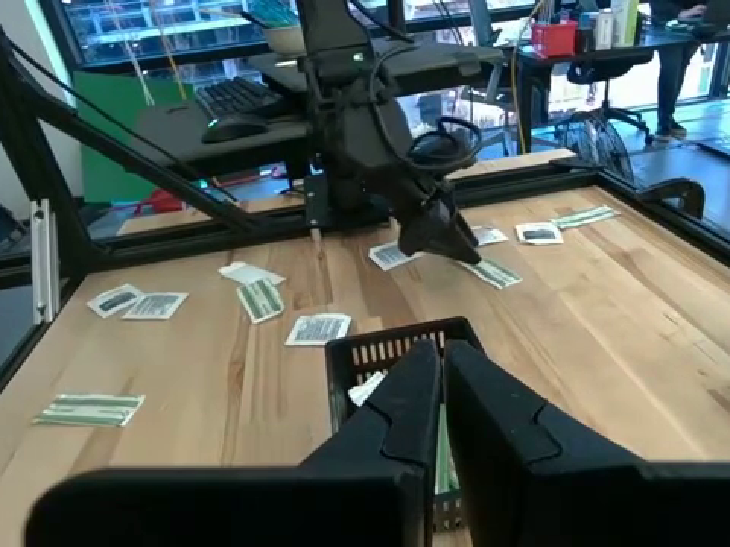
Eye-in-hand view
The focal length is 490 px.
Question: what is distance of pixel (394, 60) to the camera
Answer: 112.6cm.

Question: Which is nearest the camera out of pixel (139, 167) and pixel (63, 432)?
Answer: Pixel (63, 432).

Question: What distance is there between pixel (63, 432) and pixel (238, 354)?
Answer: 14.9cm.

